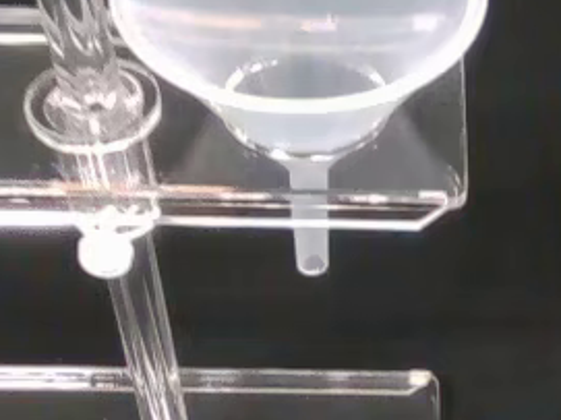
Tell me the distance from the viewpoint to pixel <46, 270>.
approximately 0.554 m

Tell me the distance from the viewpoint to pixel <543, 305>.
approximately 0.525 m

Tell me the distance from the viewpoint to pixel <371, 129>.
approximately 0.320 m

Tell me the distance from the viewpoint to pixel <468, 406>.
approximately 0.490 m

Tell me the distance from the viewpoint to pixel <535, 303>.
approximately 0.527 m

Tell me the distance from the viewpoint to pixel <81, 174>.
approximately 0.328 m

